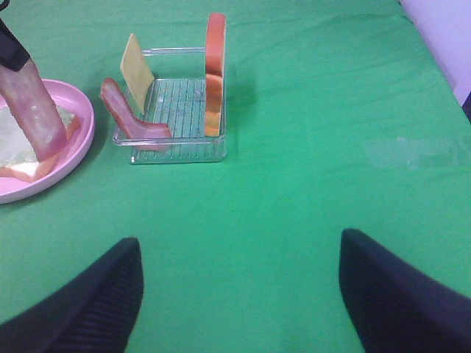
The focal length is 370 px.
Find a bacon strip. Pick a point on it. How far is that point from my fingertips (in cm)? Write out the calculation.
Where the fingertips would meet: pixel (235, 258), depth: about 12.0 cm
Bacon strip: pixel (32, 106), depth: about 41.5 cm
Ahead = object depth - fingertip depth = 41.5 - 12.0 = 29.5 cm
Right of the fingertips: about -22.7 cm
Down from the fingertips: about -9.5 cm
Distance = sqrt(ahead^2 + right^2 + down^2) = sqrt(29.5^2 + (-22.7)^2 + (-9.5)^2) = 38.4 cm
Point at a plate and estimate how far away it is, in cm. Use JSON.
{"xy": [66, 95], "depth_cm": 52.8}
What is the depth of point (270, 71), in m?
0.586
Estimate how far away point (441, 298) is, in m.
0.078
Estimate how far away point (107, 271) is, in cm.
9.3
